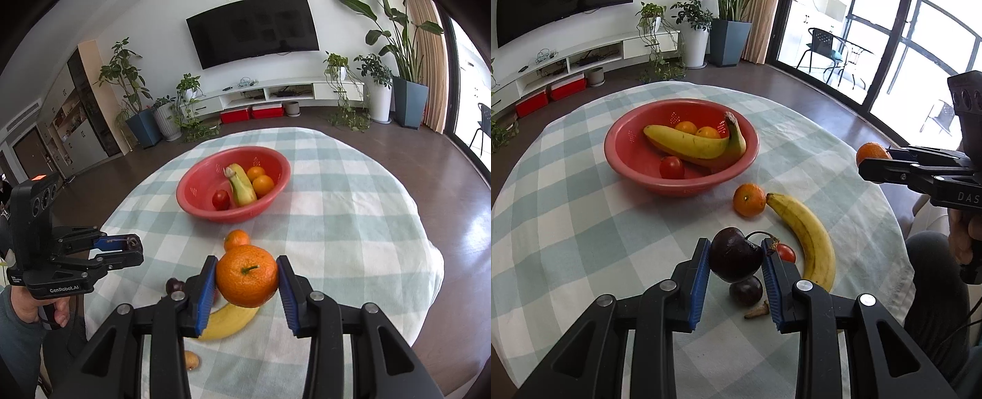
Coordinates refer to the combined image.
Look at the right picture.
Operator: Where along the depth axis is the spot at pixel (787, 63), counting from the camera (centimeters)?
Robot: 235.2
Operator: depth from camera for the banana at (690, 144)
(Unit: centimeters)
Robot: 26.5
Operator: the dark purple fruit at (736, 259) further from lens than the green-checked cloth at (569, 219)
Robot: no
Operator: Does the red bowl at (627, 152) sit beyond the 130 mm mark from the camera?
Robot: yes
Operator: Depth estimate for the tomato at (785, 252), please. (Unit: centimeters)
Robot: 20.0
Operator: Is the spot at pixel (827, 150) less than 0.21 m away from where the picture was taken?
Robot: no
